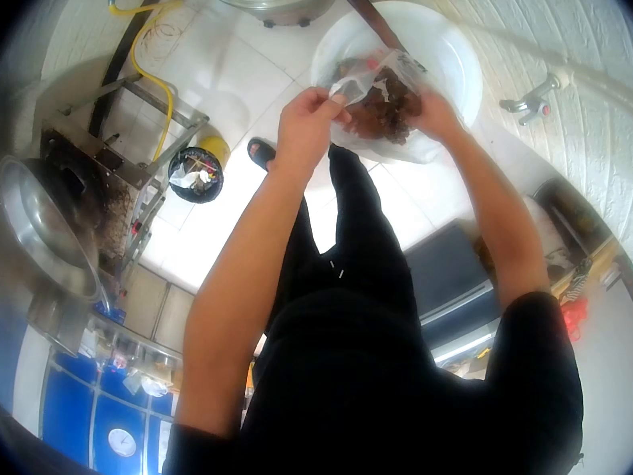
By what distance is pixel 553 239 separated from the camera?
1317 millimetres

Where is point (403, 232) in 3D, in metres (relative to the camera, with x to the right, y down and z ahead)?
(0.621, -0.038, 1.682)

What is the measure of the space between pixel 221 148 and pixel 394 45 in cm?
101.3

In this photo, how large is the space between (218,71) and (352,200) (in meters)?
0.899

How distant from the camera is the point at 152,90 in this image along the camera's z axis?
841mm

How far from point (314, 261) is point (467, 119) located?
0.626m

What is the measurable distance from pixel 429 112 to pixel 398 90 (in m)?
0.107

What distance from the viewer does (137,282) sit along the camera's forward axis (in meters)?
1.839

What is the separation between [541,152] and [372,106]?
56.1 cm

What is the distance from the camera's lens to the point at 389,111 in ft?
1.673

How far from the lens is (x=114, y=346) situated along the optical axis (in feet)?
5.494

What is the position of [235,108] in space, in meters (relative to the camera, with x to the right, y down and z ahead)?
(-0.406, -0.634, 1.045)

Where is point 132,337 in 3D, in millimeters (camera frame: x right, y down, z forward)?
(-1701, 894, 1641)

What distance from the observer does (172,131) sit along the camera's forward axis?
3.744 feet

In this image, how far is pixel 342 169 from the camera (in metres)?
0.828

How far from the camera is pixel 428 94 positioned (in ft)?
1.320

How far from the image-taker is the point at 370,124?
0.503 meters
